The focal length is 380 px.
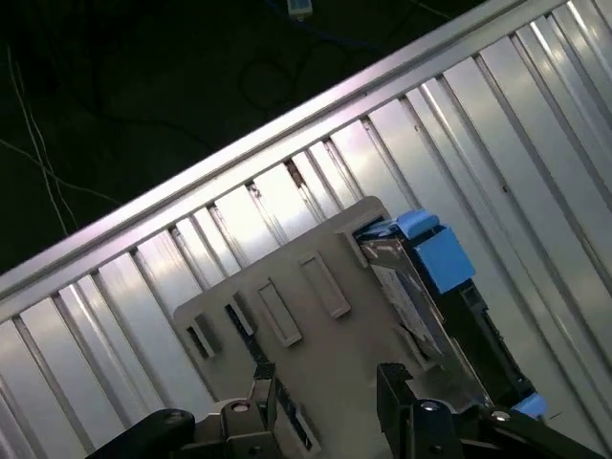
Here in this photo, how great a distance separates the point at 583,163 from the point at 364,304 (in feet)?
0.79

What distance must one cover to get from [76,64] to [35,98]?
160mm

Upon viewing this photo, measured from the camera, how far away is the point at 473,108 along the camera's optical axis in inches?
13.58

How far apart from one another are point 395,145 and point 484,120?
0.281ft

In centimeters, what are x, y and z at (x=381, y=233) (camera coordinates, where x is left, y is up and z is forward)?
(-4.6, 0.0, 22.8)

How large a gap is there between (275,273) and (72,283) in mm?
183

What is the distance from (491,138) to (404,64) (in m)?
0.10

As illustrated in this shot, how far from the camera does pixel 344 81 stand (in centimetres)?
34.4

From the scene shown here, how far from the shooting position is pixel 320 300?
328mm

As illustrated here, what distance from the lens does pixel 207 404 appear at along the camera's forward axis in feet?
1.09

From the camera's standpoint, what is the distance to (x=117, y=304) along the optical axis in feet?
1.10

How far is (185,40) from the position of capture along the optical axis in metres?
1.16

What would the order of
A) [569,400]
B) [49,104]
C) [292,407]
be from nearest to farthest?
[292,407], [569,400], [49,104]

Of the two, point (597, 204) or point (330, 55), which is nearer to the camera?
point (597, 204)

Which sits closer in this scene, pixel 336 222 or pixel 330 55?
pixel 336 222

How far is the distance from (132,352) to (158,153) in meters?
0.94

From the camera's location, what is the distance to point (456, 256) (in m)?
0.18

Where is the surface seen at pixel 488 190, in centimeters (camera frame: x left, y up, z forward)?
(-16.7, 3.9, 34.3)

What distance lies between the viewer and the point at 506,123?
0.34 metres

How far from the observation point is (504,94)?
34.5 cm

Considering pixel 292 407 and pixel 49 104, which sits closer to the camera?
pixel 292 407

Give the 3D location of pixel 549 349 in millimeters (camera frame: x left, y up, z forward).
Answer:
(-222, -105, 339)

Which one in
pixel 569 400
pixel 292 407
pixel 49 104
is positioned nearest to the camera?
pixel 292 407
